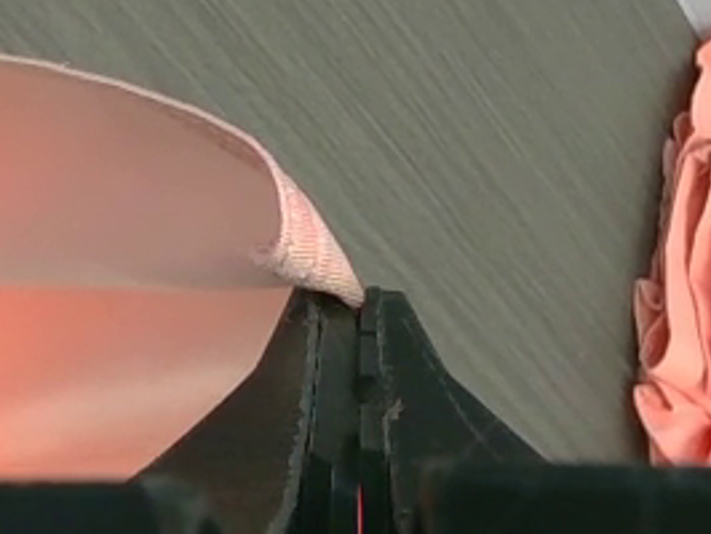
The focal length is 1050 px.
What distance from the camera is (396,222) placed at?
1.762 feet

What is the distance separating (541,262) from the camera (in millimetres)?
609

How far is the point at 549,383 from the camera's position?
61.0 cm

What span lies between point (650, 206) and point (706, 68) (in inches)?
4.63

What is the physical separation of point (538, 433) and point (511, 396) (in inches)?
1.25

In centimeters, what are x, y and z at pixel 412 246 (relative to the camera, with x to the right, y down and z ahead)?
(3.0, -1.1, 54.4)

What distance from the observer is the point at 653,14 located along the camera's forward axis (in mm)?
698

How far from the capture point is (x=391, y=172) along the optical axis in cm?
53.6

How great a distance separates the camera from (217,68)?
468 millimetres

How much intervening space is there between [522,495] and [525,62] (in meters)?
0.595

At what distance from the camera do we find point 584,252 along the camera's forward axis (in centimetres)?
63.6

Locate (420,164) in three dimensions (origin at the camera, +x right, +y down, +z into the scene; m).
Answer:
(0.035, -0.055, 0.550)

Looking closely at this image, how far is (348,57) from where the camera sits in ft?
1.703

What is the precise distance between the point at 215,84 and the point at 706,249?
0.354 m

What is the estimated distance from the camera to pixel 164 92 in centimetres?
45.0

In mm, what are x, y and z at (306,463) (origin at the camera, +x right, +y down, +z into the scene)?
(-4, 15, 85)

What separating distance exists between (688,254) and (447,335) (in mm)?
199
